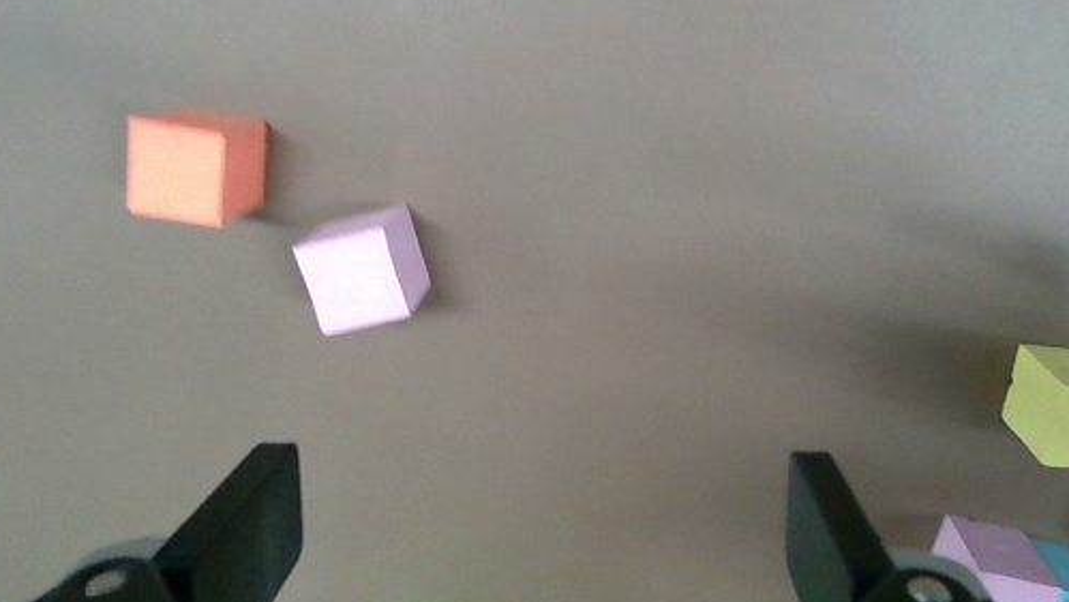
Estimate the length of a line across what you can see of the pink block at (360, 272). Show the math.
Real size ≈ 7.8 cm
Opposite edges: (306, 288), (422, 254)
Size in the image = √((422 − 306)² + (288 − 254)²) = 121 px
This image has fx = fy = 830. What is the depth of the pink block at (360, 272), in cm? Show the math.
Depth = focal length × real size / size in the image = 830 × 7.8 / 121 = 53.5 cm
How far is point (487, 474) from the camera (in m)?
0.619
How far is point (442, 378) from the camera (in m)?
0.603
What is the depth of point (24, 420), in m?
0.620
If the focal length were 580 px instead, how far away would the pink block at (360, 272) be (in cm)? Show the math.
Depth = focal length × real size / size in the image = 580 × 7.8 / 121 = 37.4 cm
